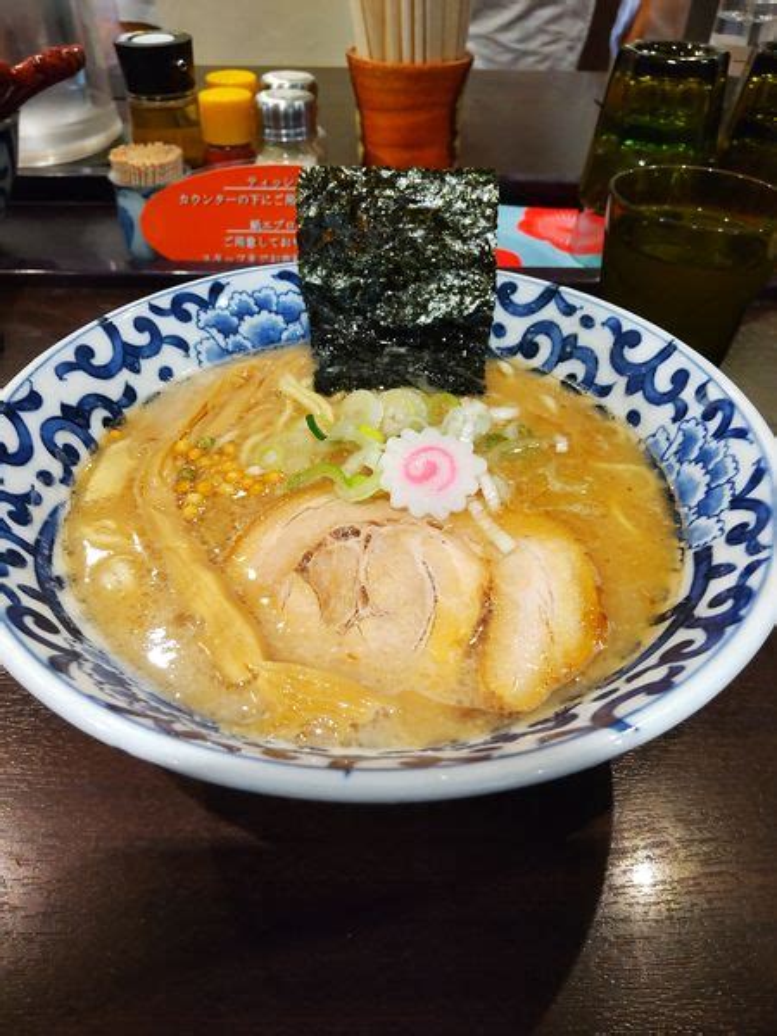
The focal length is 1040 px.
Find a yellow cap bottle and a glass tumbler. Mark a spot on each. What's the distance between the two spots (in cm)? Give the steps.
Yellow cap bottle: at (227, 125), depth ≈ 59.8 cm
Glass tumbler: at (656, 113), depth ≈ 56.7 cm
Gap across the image ≈ 23.9 cm
Depth gap = 59.8 - 56.7 = 3.1 cm
Straight-line distance = √(gap across the image² + depth gap²) = √(23.9² + 3.1²) = 24.1 cm
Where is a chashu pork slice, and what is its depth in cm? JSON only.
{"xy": [365, 593], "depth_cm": 35.4}
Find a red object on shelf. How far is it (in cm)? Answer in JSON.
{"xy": [227, 216], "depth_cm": 51.5}
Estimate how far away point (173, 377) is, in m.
0.435
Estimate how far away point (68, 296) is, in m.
0.526
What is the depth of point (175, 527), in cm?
38.3
